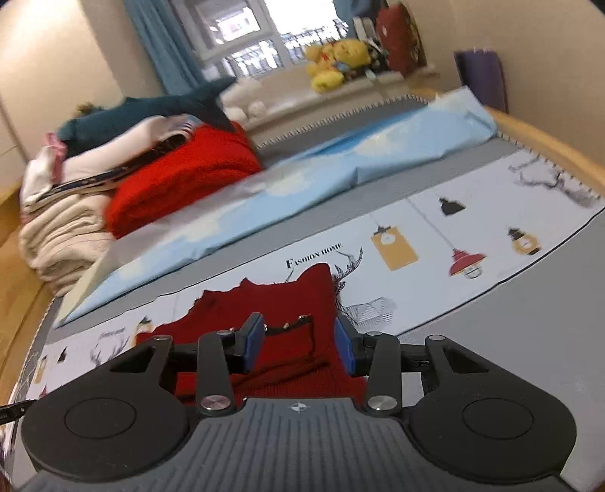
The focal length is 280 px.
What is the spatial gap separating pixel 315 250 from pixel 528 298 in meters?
0.443

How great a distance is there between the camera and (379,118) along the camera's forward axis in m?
1.047

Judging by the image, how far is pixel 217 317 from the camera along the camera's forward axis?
0.557 metres

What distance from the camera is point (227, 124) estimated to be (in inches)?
38.11

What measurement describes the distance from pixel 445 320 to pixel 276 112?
1.165m

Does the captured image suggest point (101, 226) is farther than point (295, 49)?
No

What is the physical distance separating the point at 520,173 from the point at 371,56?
3.390 feet

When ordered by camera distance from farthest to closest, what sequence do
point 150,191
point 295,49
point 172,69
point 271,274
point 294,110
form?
point 295,49 > point 172,69 > point 294,110 > point 150,191 > point 271,274

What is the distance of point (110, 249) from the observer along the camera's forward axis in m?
0.846

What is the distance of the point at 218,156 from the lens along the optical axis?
2.794ft

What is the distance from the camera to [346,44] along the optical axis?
1099mm

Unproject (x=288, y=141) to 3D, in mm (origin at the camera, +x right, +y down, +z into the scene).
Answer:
(-60, -502, 1191)

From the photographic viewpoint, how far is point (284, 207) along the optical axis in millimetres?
773

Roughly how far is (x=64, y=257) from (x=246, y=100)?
1.107 m

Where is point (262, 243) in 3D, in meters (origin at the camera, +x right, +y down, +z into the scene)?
(-0.102, -0.027, 0.713)

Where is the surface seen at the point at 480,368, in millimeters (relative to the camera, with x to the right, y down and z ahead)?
(53, 34, 67)

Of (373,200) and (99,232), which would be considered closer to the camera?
(373,200)

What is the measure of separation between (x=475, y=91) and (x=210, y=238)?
123.4cm

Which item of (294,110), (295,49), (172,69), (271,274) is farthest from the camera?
(295,49)

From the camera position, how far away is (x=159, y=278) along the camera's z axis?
0.790 meters

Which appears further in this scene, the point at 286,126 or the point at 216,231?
the point at 286,126

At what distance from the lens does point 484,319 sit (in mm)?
357

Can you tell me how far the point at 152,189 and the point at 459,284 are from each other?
34.66 inches
